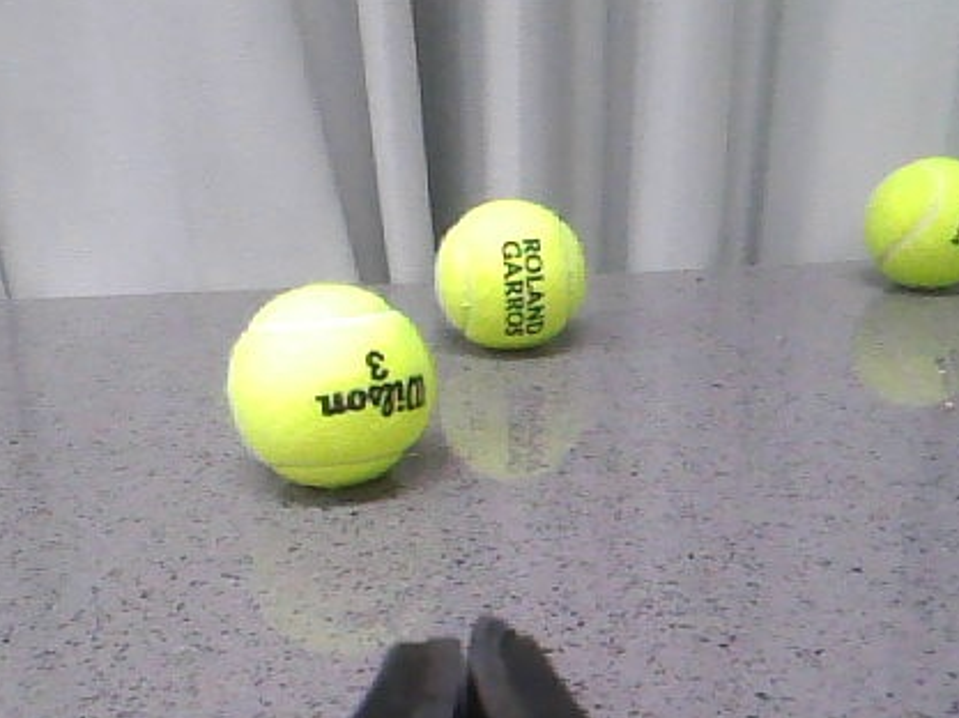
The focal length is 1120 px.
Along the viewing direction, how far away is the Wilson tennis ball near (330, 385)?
Roughly 0.347 m.
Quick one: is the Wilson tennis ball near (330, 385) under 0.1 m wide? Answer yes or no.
yes
